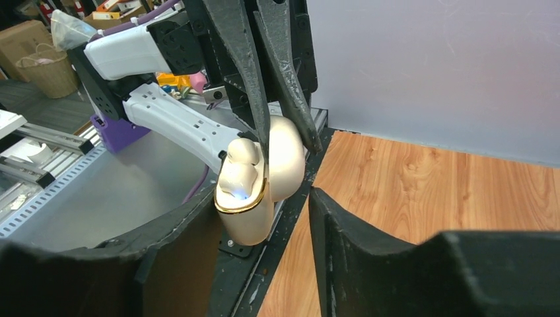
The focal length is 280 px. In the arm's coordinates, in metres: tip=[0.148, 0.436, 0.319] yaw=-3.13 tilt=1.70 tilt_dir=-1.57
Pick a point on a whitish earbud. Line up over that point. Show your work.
Whitish earbud: pixel (238, 176)
Where the gripper would land: (265, 191)
Error right in the image ≈ -0.007 m
Error up in the image ≈ -0.018 m, after correcting for the viewing angle (in raw pixels, the point is above the landing spot)
Image right, in the arm's axes = (cos(yaw), sin(yaw)) = (cos(-3.13), sin(-3.13)) = (-1.000, -0.012)
Image up, in the arm's axes = (-sin(yaw), cos(yaw)) = (0.012, -1.000)
Move = error right × image right + error up × image up = -0.007 × (-1.000, -0.012) + (-0.018) × (0.012, -1.000) = (0.007, 0.018) m
Goal = tip + move = (0.148, 0.436) + (0.007, 0.018) = (0.155, 0.454) m
Distance to move = √(0.007² + 0.018²) = 0.019 m
Lined up before moving (within 0.02 m)? 0.019 < 0.02, so yes
